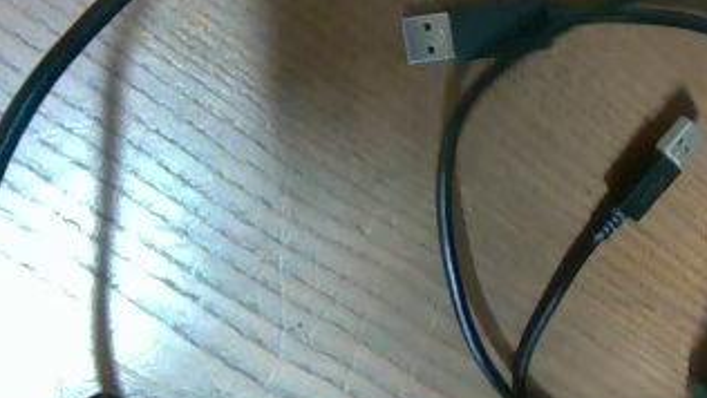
**Question:** So how far away from us is the surface at column 685, row 345 in this picture? Reply in plain English.
**Answer:** Roughly 227 mm from the viewpoint.

**Question:** What distance separates the surface at column 466, row 159 from the camera? Reply in plain English.
**Answer:** Estimated at 206 mm.

**Question:** What's the z-distance of the surface at column 294, row 218 from the camera? Reply in plain English.
**Answer:** The surface at column 294, row 218 sits about 207 mm away.

**Question:** If you stretched a string from the surface at column 25, row 182 straight to the surface at column 466, row 159, how long would it be? Reply in plain English.
**Answer:** Somewhere around 113 mm.

**Question:** how far away is the surface at column 623, row 320 from the camera in this shot
Reply in plain English.
**Answer:** Looks like 222 mm.

**Question:** Tell me the distance from the camera to the surface at column 352, row 115. Reply in plain English.
**Answer:** Around 201 mm.

**Question:** From the camera, how far is the surface at column 526, row 264? Reply in plain English.
**Answer:** Depth: 215 mm.

